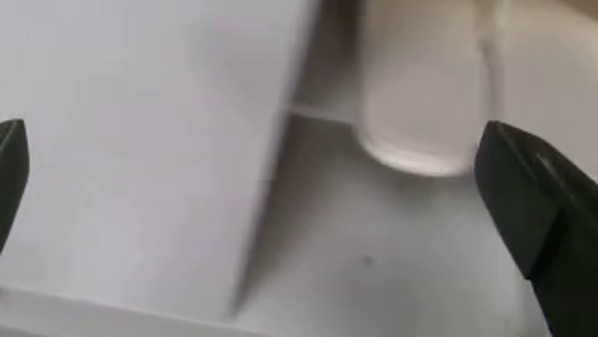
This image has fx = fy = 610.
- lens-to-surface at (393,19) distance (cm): 40.2
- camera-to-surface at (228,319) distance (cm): 51.9
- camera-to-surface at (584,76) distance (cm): 38.5
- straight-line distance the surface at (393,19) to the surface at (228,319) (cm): 28.2
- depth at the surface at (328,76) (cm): 38.0
